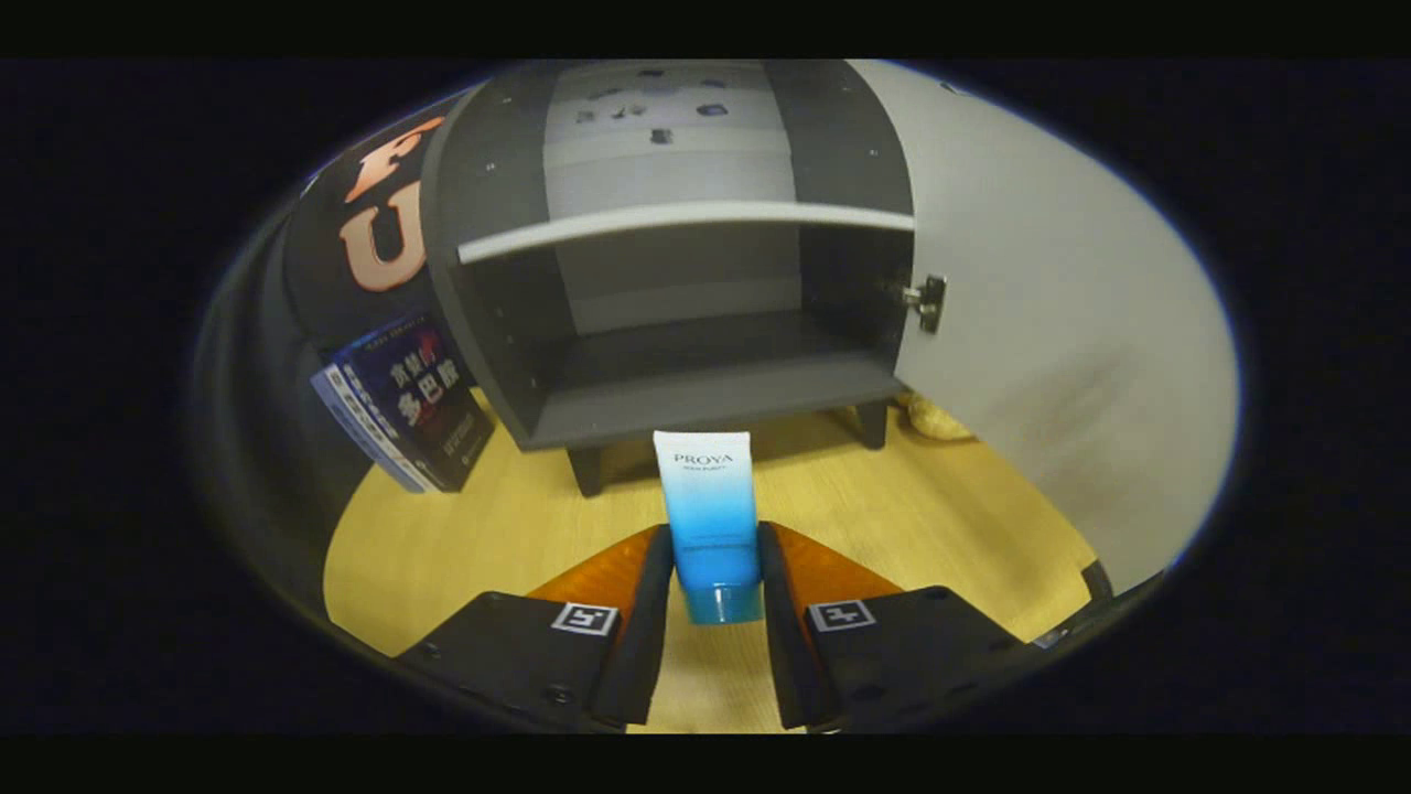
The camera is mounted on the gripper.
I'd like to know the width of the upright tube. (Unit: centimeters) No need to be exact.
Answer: 4 cm.
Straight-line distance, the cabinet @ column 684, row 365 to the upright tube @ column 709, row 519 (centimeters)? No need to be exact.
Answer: 38 cm.
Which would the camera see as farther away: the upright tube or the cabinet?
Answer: The cabinet.
